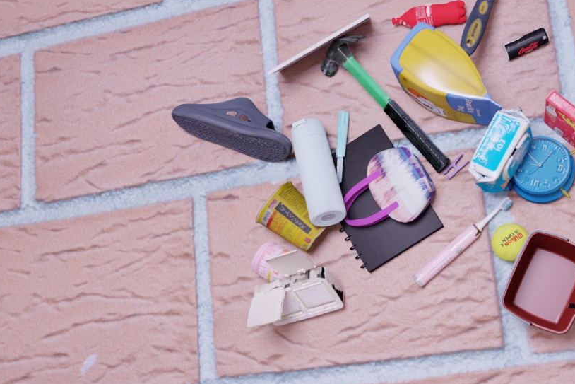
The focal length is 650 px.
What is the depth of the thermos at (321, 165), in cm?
118.0
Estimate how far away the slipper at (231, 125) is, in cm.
125.6
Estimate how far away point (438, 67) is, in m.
1.086
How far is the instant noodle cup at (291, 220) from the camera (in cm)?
119.5
